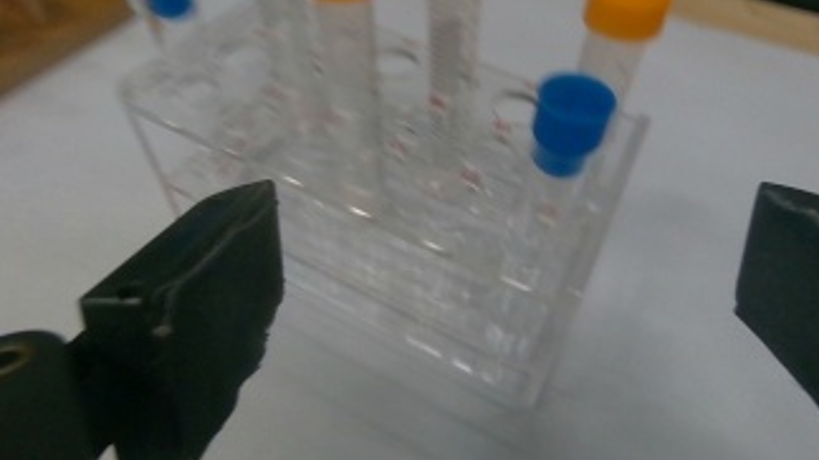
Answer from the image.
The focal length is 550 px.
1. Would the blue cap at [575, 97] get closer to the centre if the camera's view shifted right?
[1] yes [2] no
1
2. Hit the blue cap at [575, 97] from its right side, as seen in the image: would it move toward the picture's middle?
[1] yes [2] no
1
